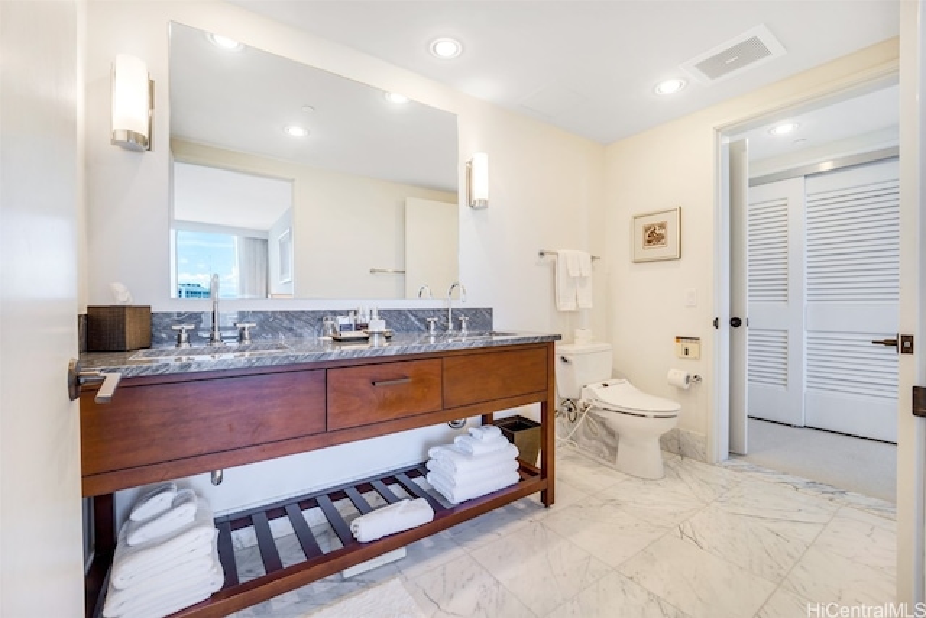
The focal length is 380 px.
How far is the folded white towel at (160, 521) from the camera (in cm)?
118.5
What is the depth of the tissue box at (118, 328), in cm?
124.5
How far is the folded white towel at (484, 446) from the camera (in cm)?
175.8
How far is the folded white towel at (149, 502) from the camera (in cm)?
123.2
